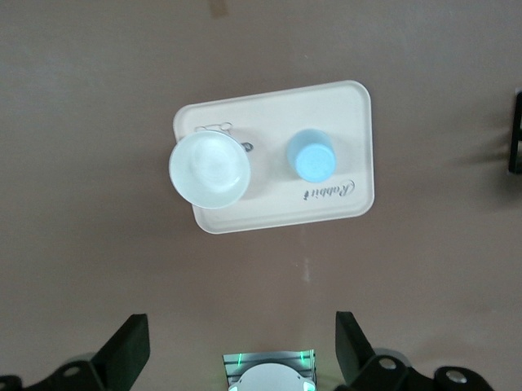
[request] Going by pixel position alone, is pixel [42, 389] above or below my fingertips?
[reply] below
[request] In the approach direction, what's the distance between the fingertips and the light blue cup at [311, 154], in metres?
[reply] 0.270 m
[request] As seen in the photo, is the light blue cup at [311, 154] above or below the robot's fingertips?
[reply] above
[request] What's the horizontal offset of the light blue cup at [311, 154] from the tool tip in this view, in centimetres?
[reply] 7.4 cm right
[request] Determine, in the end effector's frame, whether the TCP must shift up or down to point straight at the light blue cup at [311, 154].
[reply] up
